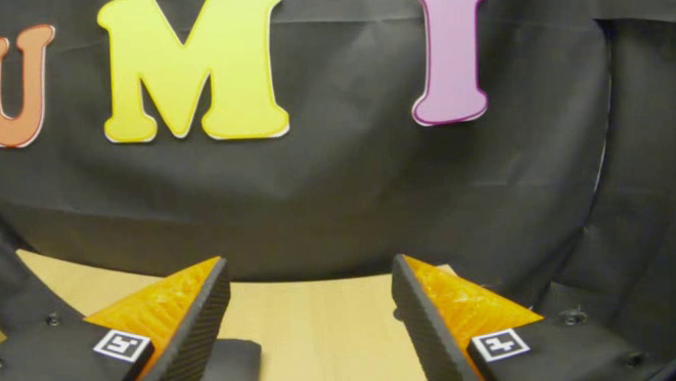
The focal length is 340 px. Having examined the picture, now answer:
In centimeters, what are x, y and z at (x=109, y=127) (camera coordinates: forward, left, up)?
(50.3, 43.3, 11.5)

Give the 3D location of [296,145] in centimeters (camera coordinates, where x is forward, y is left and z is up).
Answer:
(56.1, 7.3, 8.7)

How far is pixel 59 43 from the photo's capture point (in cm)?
41.1

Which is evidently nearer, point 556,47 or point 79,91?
point 79,91

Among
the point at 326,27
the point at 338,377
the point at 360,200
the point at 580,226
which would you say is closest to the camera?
the point at 338,377

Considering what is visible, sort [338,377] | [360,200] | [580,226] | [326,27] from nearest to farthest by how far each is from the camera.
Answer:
1. [338,377]
2. [326,27]
3. [360,200]
4. [580,226]

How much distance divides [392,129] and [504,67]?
0.302m

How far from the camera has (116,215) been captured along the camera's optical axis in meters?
0.569

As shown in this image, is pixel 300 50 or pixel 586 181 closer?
pixel 300 50

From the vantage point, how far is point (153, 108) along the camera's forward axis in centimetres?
50.5

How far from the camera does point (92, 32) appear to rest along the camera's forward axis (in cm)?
42.4

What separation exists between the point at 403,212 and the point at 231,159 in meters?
0.358

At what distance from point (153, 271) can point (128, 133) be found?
14.36 inches

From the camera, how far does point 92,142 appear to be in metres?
0.506

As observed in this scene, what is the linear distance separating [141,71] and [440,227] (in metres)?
0.708

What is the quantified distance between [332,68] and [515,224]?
59.5 centimetres

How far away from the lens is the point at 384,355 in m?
0.475

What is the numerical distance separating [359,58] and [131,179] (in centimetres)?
50.3

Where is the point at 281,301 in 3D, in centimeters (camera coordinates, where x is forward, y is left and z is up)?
(62.3, 10.6, -25.9)

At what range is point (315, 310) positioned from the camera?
59.8cm

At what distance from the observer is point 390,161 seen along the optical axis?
1.972 feet

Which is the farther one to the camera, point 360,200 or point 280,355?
point 360,200

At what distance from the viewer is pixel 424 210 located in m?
0.676
